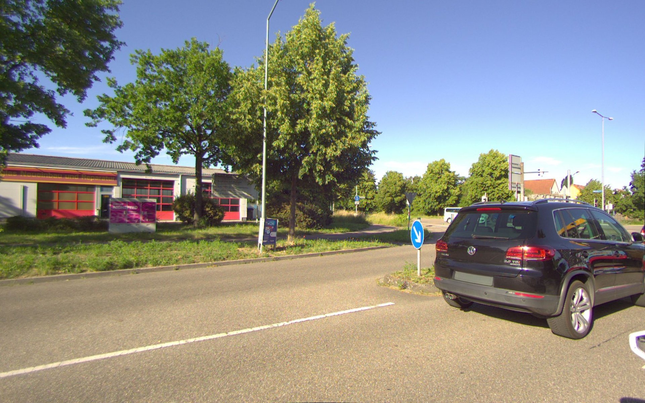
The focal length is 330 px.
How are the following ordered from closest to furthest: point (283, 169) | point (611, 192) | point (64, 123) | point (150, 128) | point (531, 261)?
point (531, 261) → point (64, 123) → point (283, 169) → point (150, 128) → point (611, 192)

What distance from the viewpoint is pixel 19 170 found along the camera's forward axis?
23.6 m

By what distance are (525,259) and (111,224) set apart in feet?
56.9

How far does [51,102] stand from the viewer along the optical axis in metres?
9.49

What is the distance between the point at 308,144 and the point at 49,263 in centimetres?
824

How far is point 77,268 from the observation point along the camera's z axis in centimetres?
810

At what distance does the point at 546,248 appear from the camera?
157 inches

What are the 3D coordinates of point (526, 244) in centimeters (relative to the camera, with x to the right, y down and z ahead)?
(244, 48, 400)

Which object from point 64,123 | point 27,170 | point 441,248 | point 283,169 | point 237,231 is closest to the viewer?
point 441,248

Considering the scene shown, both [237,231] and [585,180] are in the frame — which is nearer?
[237,231]

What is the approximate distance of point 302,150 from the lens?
45.5 feet

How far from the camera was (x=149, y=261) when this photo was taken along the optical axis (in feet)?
29.9

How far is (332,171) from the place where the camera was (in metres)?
14.8

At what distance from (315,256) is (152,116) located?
10942mm

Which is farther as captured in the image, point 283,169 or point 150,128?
point 150,128

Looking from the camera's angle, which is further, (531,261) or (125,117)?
(125,117)

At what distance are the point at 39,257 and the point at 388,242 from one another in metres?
12.9

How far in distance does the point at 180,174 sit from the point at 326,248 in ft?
69.9

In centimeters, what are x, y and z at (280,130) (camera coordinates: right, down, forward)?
(-161, -253, 1192)

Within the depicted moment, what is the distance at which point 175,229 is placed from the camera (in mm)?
17117

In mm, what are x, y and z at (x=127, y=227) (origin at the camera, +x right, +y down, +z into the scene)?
(-9657, 1129, 16209)

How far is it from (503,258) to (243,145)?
10423mm

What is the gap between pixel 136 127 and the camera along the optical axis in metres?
16.5
